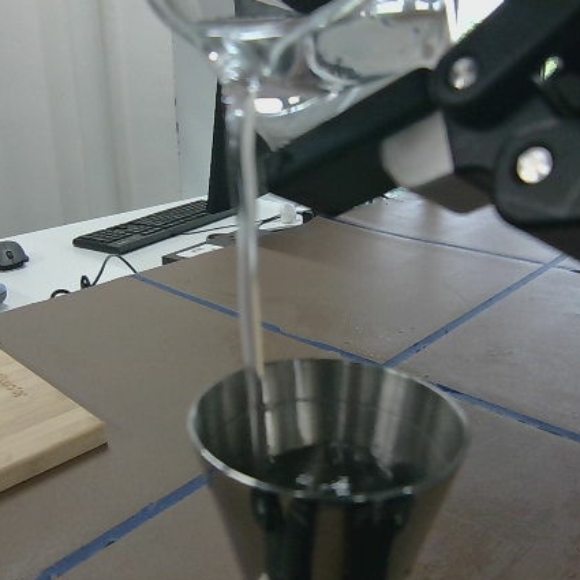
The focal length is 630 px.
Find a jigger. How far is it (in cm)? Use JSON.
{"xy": [333, 457], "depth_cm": 17.2}
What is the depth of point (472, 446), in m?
0.463
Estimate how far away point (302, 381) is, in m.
0.173
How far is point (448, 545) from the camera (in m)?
0.371
